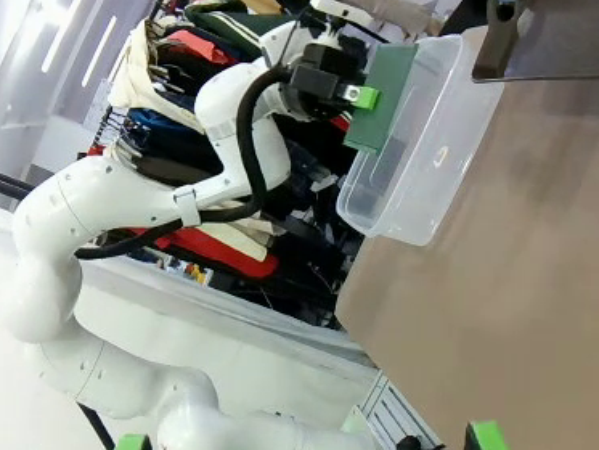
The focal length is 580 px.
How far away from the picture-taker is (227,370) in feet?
6.577

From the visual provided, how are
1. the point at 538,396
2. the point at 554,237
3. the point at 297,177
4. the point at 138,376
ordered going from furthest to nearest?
the point at 297,177 → the point at 138,376 → the point at 554,237 → the point at 538,396

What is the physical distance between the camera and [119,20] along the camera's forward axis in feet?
22.656

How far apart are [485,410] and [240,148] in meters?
0.432

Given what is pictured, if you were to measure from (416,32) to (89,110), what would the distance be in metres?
4.769

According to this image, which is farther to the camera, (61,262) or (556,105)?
(61,262)

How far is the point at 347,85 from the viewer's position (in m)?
0.665

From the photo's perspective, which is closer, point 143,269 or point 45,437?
point 45,437

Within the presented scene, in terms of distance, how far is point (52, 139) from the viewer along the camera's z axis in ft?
21.019

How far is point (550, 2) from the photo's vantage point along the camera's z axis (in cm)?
65.2

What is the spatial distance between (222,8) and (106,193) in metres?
1.360

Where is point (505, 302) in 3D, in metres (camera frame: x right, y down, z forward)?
(0.244, 0.090, 0.654)

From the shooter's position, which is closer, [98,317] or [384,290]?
[384,290]

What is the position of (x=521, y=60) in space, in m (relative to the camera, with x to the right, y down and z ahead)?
(0.274, -0.209, 0.668)

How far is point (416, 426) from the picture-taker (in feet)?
3.052

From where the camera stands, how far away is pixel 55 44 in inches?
193.39

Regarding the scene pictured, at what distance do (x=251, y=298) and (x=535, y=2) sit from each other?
209.3cm

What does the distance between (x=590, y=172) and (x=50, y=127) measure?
22.114 ft

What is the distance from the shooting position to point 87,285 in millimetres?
1851

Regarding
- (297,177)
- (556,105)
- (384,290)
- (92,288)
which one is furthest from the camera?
(297,177)

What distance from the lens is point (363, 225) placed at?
2.865 ft

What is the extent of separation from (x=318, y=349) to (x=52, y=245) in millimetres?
1570

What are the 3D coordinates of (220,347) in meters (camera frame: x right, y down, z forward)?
(-0.277, 0.429, 1.989)
